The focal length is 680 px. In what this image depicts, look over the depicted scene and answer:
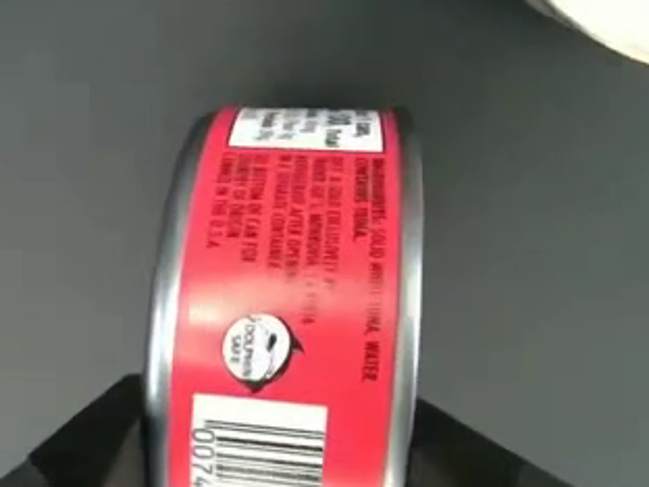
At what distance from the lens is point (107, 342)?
165 millimetres

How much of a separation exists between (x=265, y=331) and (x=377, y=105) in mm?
79

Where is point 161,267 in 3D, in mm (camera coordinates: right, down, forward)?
(-21, 3, 86)

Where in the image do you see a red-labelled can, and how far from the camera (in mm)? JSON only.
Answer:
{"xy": [286, 334], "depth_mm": 82}

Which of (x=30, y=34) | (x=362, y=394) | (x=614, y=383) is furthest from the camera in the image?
(x=614, y=383)

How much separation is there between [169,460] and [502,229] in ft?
0.317

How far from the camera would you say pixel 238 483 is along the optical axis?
0.273 feet

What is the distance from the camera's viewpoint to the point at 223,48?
14.4 cm

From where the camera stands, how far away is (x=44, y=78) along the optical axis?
0.481 feet

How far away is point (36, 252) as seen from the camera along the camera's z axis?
0.160 metres

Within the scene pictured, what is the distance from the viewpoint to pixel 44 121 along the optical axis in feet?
0.492

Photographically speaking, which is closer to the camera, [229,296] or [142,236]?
[229,296]

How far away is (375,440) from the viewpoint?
8.1 centimetres

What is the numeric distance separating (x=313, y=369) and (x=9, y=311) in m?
0.116

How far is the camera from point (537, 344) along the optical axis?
0.535 feet

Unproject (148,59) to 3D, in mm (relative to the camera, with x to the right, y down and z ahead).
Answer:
(-38, -40, 145)

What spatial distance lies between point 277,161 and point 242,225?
0.036 ft

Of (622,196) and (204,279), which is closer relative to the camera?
(204,279)
